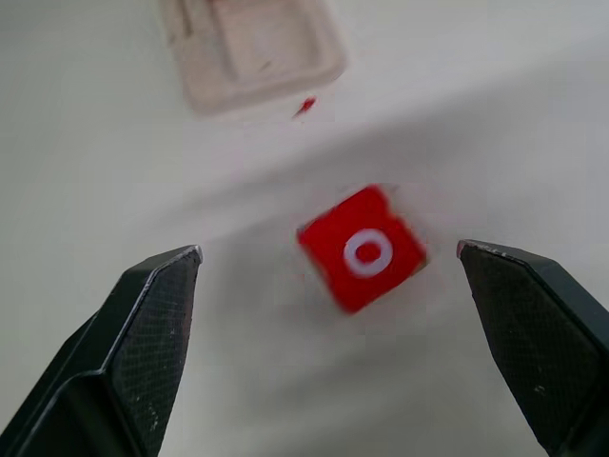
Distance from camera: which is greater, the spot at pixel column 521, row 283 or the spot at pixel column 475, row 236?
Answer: The spot at pixel column 475, row 236
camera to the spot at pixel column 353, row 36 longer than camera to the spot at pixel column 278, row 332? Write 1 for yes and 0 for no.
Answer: 1
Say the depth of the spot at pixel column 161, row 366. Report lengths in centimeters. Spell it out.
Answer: Seven centimetres
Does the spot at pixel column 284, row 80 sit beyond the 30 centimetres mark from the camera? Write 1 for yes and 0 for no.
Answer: 0
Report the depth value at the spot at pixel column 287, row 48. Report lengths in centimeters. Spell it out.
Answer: Fourteen centimetres
